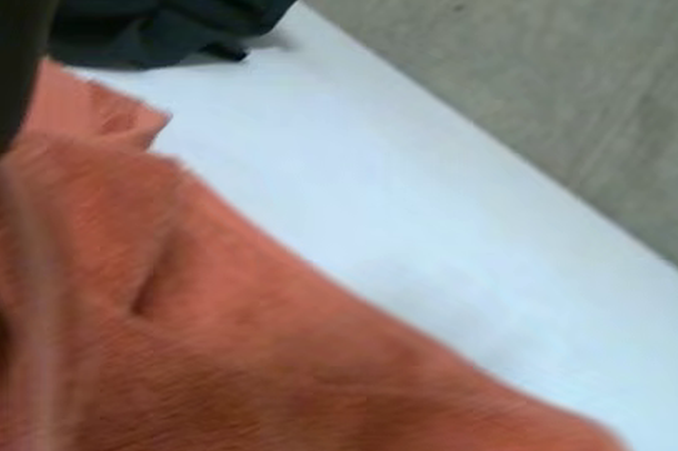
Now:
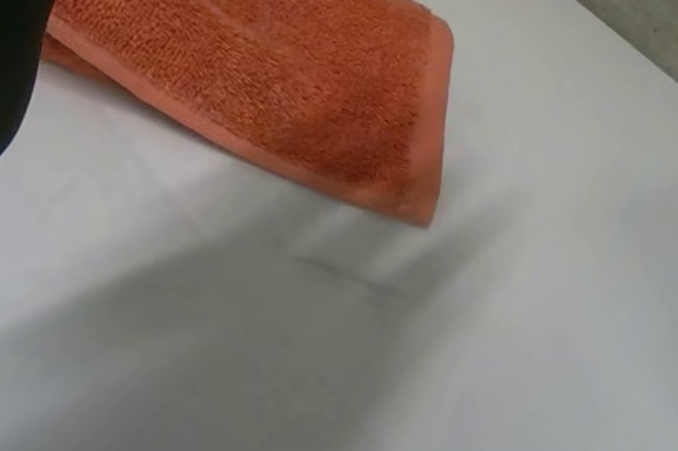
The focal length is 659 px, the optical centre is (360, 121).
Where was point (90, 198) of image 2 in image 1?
out of view
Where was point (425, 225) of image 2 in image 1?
out of view
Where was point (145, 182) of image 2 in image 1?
out of view
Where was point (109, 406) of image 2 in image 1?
out of view
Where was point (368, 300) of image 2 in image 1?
out of view
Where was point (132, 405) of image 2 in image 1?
out of view
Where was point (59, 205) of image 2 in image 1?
out of view
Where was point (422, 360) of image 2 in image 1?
out of view
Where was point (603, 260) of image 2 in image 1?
out of view
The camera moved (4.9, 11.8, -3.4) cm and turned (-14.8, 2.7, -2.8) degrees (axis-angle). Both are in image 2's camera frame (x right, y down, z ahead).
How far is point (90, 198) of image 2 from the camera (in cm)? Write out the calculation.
In image 1: out of view, so can't triangulate
Depth by eye ≈ 20.2 cm
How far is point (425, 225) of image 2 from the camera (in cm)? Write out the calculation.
In image 1: out of view, so can't triangulate
Depth by eye ≈ 26.9 cm
